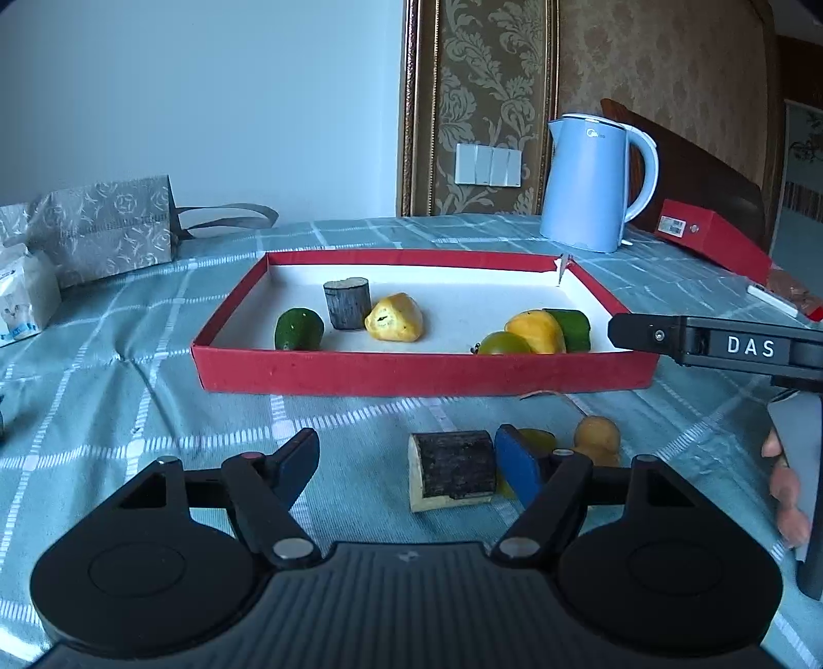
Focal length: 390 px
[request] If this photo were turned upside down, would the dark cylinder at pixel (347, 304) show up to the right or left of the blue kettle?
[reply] right
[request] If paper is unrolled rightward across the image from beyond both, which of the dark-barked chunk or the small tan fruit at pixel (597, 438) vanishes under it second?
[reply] the small tan fruit
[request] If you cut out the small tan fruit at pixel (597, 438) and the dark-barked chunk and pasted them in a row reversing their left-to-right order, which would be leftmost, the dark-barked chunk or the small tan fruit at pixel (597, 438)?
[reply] the small tan fruit
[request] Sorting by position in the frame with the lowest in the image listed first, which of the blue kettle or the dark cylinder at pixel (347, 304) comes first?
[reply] the dark cylinder
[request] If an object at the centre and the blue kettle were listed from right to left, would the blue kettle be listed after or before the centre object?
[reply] before
